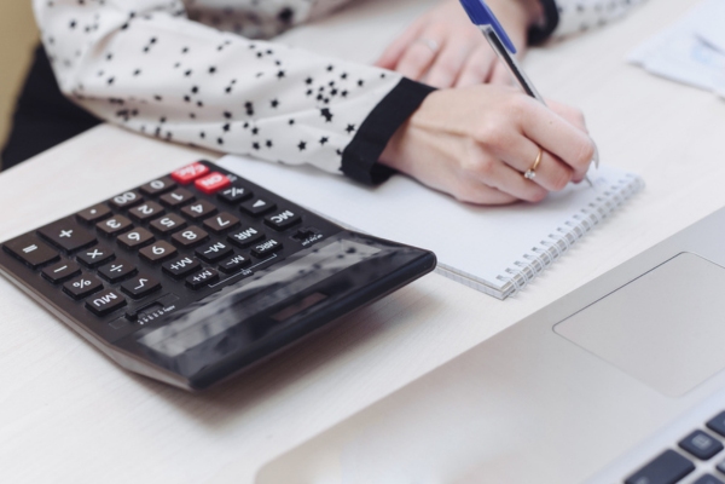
Of the spiral notebook at x=450, y=222 and the calculator display screen at x=257, y=301, nearest the camera position is the calculator display screen.
